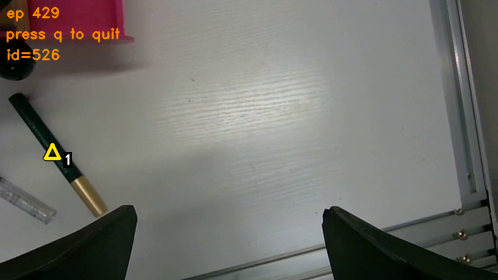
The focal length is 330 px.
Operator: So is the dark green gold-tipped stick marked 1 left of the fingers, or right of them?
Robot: left
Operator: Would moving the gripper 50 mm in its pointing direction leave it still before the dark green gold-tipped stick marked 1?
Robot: yep
